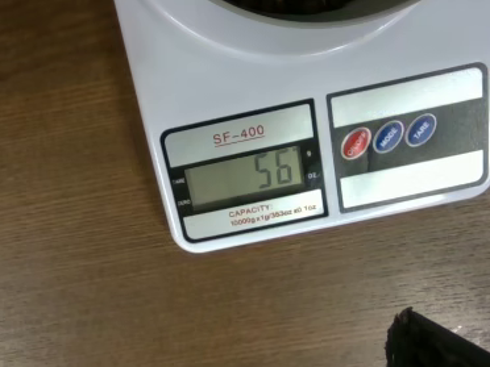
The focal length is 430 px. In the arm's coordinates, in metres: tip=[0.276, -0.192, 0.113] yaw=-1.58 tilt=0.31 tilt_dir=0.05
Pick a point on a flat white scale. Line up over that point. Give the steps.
Flat white scale: at (149, 61)
Where the gripper would land: (198, 218)
Offset right in the picture ≈ -0.022 m
Offset up in the picture ≈ 0.070 m
Picture right, in the arm's axes = (cos(yaw), sin(yaw)) = (cos(-1.58), sin(-1.58)) = (-0.009, -1.000)
Picture up, in the arm's axes = (-sin(yaw), cos(yaw)) = (1.000, -0.009)
Move = offset right × picture right + offset up × picture up = -0.022 × (-0.009, -1.000) + 0.070 × (1.000, -0.009) = (0.070, 0.021) m
Target = tip + move = (0.276, -0.192) + (0.070, 0.021) = (0.346, -0.171) m
Distance to move = √(0.070² + 0.021²) = 0.073 m
Lined up to begin with (within 0.02 m)? 0.073 ≥ 0.02, so no
